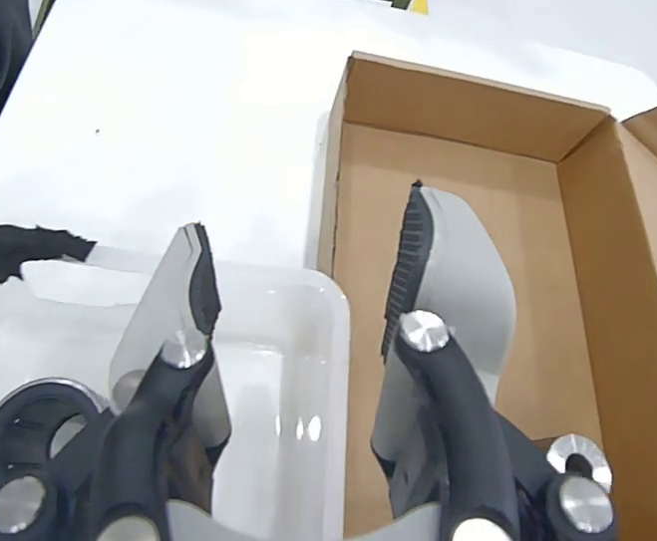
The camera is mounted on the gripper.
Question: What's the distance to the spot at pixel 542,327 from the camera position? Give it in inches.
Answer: The depth is 13.7 inches.

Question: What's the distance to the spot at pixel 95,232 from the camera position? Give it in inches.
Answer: The depth is 12.3 inches.

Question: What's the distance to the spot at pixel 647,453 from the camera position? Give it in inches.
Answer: The depth is 11.5 inches.

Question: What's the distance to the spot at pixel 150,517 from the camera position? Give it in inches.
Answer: The depth is 2.5 inches.

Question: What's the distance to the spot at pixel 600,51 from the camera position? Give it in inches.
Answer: The depth is 59.3 inches.

